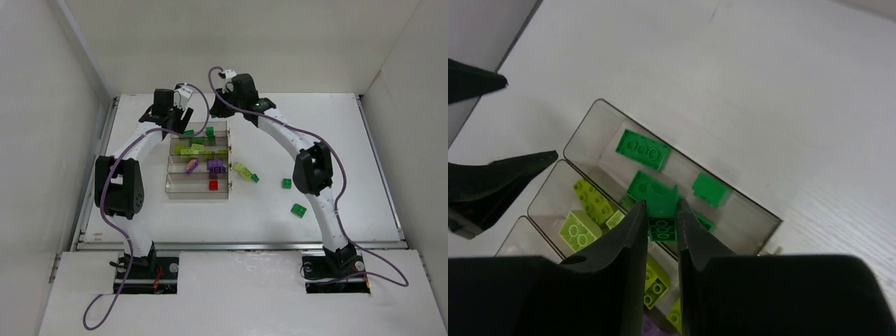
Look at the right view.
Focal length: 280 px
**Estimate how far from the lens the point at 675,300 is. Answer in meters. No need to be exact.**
0.29 m.

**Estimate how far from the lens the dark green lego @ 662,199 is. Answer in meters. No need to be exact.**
0.14 m.

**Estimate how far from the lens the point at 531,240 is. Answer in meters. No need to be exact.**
0.37 m.

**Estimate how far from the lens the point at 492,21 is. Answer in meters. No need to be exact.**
0.51 m.

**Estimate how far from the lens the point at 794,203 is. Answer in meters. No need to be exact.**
0.27 m.

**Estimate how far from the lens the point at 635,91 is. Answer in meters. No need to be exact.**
0.35 m.

